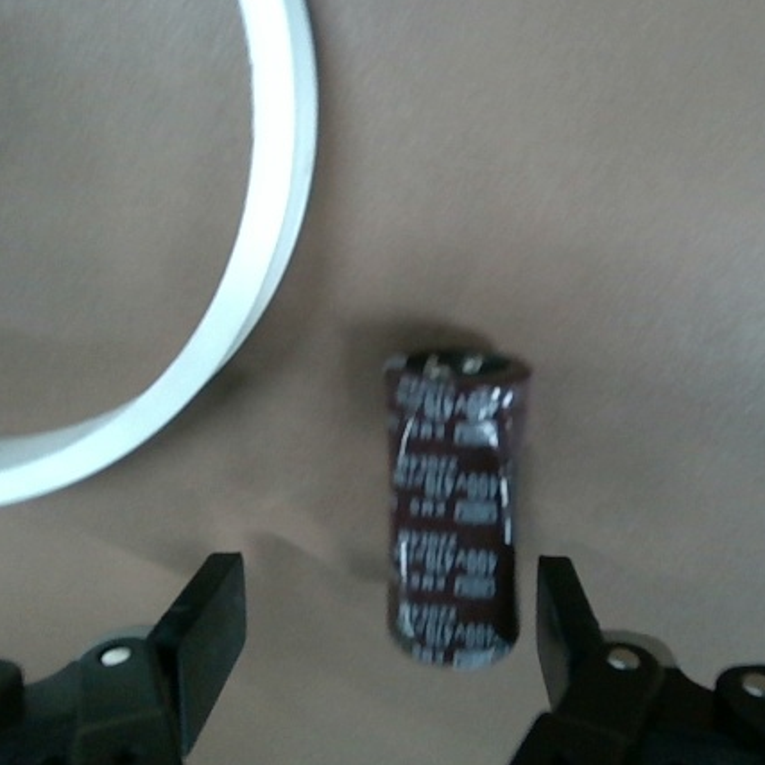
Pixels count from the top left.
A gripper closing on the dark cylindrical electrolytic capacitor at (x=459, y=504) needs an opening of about 25 mm.
